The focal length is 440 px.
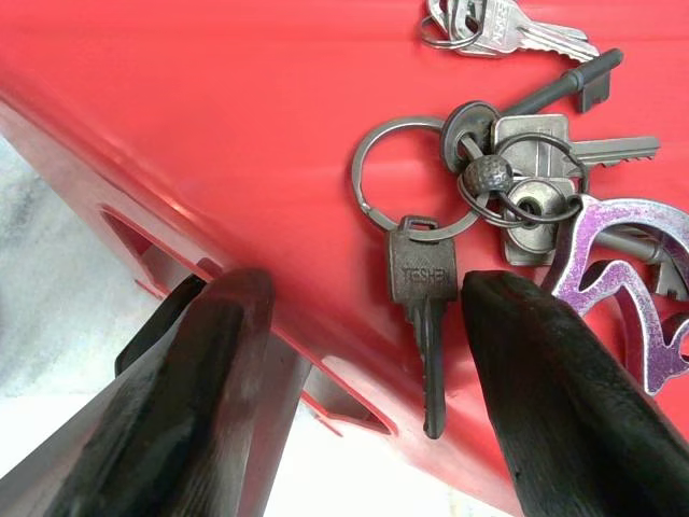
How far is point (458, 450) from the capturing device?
4.36 inches

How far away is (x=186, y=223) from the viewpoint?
0.10 meters

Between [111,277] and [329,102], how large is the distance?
0.48 metres

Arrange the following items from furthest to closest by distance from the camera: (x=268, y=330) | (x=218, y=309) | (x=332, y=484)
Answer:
1. (x=332, y=484)
2. (x=268, y=330)
3. (x=218, y=309)

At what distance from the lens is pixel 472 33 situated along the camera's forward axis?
12.3 centimetres

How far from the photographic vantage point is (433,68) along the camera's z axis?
123 millimetres

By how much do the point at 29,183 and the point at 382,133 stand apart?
549mm

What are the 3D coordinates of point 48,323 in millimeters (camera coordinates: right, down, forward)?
(-333, 82, 489)

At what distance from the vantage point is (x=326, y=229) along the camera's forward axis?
0.11 meters

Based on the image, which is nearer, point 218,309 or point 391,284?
point 218,309

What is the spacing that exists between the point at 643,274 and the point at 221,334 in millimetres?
110

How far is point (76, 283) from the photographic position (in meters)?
0.50

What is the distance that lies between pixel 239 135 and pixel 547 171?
0.08m

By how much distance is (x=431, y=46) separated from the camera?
12.3cm

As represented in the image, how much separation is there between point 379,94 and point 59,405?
53.1 cm

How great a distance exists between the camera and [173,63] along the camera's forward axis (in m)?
0.11

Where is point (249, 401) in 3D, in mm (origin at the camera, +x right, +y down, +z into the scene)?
(-18, 27, 80)

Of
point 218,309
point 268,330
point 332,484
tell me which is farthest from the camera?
point 332,484

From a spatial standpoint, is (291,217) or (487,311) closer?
(487,311)

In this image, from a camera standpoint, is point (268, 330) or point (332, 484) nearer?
point (268, 330)

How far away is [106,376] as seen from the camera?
492mm

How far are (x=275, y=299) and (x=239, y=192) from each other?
0.03m

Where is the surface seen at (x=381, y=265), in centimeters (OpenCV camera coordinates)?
(0.9, 0.4, 10.6)
